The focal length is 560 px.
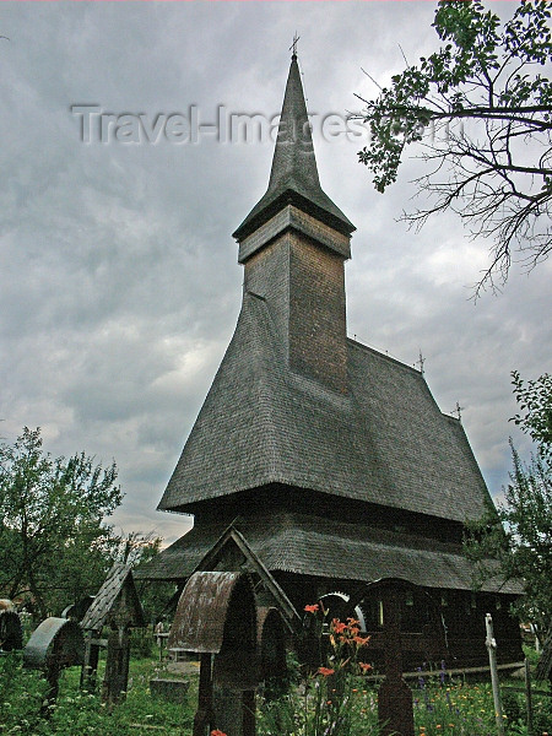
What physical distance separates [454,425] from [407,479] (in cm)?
963

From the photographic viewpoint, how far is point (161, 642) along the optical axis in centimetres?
2119

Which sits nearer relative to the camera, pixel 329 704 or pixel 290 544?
pixel 329 704

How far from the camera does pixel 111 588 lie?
29.7 feet

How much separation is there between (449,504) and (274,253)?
11.6 metres

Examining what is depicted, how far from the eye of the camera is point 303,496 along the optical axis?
15.7 meters

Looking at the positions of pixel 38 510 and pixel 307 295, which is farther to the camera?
pixel 307 295

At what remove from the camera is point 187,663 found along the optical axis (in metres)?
15.9

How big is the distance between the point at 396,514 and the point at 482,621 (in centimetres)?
586

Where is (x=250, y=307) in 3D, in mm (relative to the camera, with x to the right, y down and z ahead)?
(-908, -2191, 20188)

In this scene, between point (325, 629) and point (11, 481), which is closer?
point (325, 629)

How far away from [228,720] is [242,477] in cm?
1095

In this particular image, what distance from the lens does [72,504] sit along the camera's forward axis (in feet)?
53.8

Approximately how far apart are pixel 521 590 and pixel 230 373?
1399 cm

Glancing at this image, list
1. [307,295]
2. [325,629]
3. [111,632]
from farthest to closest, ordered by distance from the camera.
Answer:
[307,295], [325,629], [111,632]

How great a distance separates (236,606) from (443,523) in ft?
57.9

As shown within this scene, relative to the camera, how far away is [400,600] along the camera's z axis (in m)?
5.59

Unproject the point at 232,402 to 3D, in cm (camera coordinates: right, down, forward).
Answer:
(-141, 113, 1816)

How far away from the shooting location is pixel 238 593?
4.77 meters

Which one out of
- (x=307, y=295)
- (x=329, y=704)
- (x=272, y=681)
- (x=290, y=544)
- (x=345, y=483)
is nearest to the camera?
(x=329, y=704)

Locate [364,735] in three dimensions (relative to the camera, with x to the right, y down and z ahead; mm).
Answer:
(720, 2973, 4527)

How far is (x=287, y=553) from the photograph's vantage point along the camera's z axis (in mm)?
13266

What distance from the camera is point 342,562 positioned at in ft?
46.8
